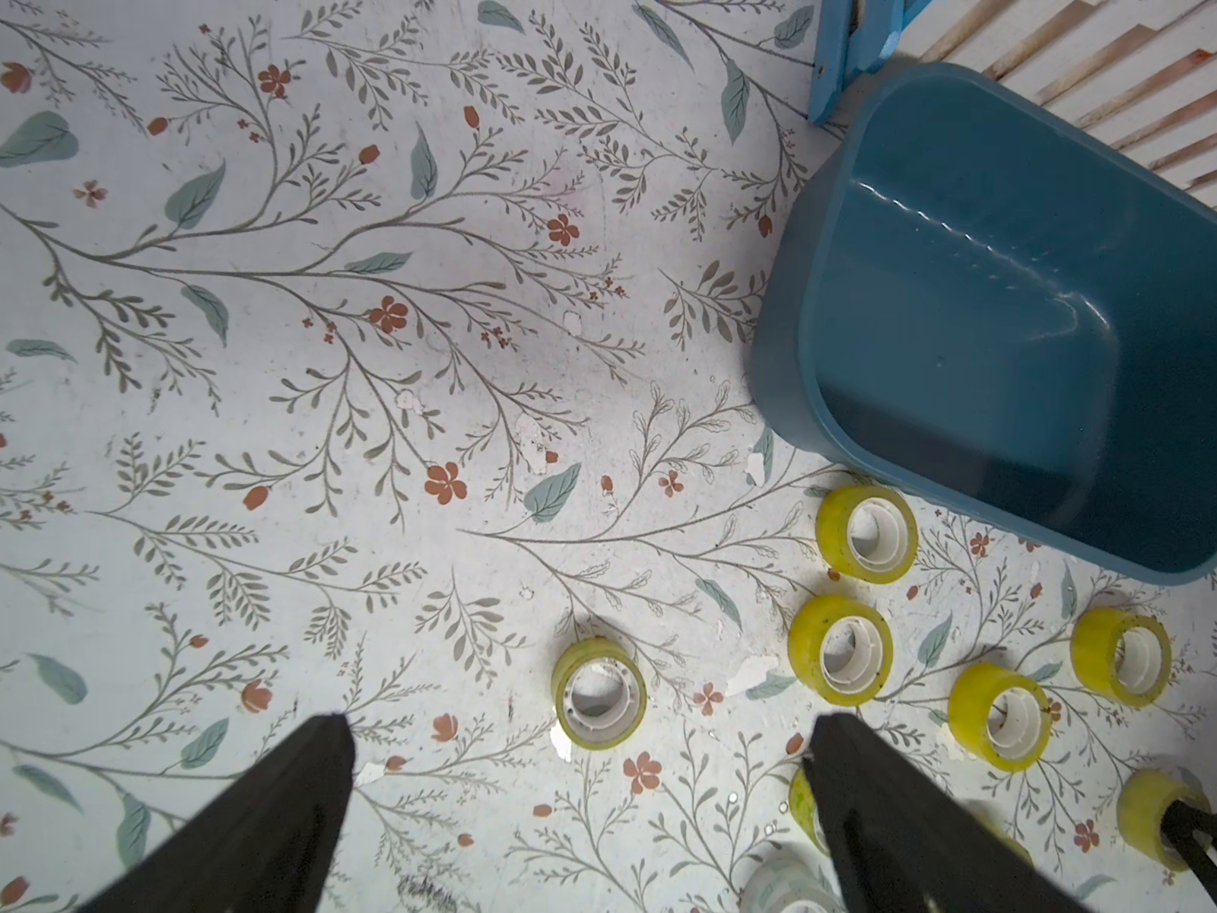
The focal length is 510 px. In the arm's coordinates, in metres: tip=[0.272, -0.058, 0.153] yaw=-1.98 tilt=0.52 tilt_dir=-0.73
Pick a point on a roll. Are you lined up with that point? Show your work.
Roll: at (597, 686)
Going straight down, the gripper lands at: (540, 574)
Error right in the picture ≈ 0.028 m
Error up in the picture ≈ -0.052 m
Picture right, in the arm's axes = (cos(yaw), sin(yaw)) = (cos(-1.98), sin(-1.98)) = (-0.398, -0.917)
Picture up, in the arm's axes = (-sin(yaw), cos(yaw)) = (0.917, -0.398)
Move = error right · picture right + error up · picture up = 0.028 · (-0.398, -0.917) + (-0.052) · (0.917, -0.398) = (-0.059, -0.005) m
New position = tip + move = (0.272, -0.058) + (-0.059, -0.005) = (0.213, -0.063) m
Distance to move = √((-0.059)² + (-0.005)²) = 0.059 m
Lined up (within 0.02 m)? 0.059 ≥ 0.02, so no
